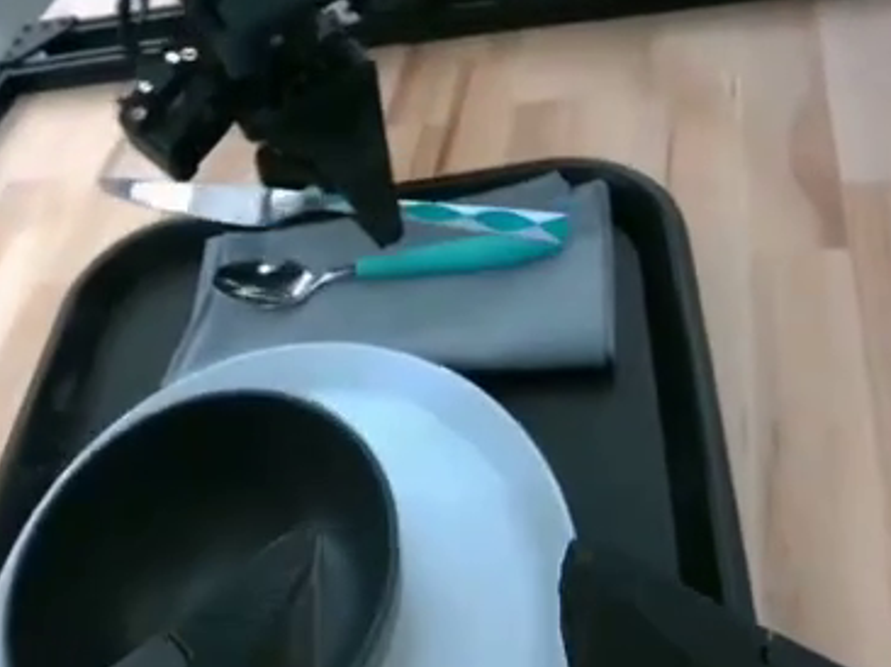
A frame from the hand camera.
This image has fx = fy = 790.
If the robot visits the spoon near (400, 247) first and then the knife near (232, 200), which way does it travel between them, right or left?
left
Is it false or true that the spoon near (400, 247) lies on the side of the knife near (232, 200) opposite the left?
true
